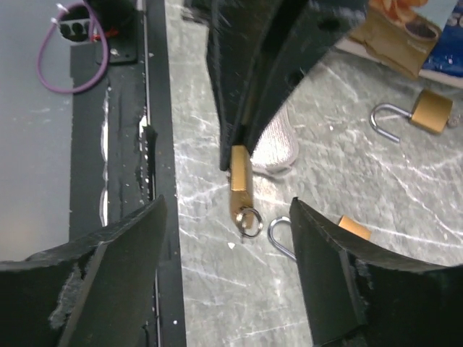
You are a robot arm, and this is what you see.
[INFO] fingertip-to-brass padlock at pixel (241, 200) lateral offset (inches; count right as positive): 0.3
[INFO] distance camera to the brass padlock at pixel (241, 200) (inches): 5.6
